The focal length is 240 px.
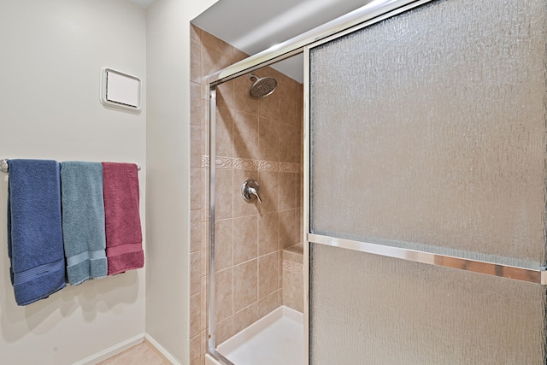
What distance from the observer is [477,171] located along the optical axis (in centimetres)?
62

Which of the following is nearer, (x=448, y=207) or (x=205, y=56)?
(x=448, y=207)

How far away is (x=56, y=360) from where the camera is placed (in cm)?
131

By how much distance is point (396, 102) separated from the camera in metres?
0.75

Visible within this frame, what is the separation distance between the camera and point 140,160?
1.63m

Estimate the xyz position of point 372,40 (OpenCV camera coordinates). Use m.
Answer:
(0.33, -0.47, 0.80)

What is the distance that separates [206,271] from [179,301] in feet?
0.73

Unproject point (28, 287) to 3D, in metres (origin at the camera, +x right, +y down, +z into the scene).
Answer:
(-1.13, 0.48, 1.11)

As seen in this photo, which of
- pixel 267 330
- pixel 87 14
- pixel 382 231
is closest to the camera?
pixel 382 231

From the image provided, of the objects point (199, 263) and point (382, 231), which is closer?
point (382, 231)

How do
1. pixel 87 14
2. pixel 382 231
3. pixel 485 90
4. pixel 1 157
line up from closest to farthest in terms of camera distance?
1. pixel 485 90
2. pixel 382 231
3. pixel 1 157
4. pixel 87 14

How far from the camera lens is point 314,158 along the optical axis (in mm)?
941

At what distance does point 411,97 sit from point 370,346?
82cm

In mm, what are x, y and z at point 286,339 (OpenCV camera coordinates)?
(99, 1179, 1806)

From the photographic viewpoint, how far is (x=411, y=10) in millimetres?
725

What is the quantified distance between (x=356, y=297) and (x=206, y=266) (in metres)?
0.94

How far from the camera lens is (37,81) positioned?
1234 millimetres

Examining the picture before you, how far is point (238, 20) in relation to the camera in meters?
1.33

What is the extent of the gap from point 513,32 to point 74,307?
217 centimetres

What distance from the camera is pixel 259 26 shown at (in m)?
1.39

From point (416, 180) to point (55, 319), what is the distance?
1.87 m

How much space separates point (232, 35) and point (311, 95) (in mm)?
859
